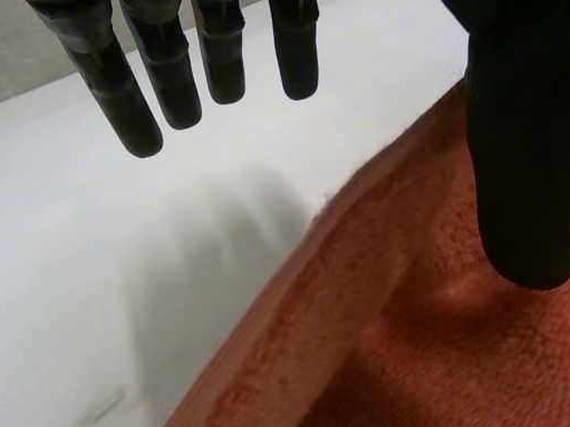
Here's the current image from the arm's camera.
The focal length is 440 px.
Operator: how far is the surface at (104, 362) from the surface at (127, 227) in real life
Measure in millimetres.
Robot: 97 millimetres
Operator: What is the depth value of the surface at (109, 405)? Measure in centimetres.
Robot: 20.4 centimetres
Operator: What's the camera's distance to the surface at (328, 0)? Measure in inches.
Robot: 22.2 inches
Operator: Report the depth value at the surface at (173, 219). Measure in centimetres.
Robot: 28.8 centimetres
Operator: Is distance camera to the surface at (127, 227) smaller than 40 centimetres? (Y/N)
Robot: Y
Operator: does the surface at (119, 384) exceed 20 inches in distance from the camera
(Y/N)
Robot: N
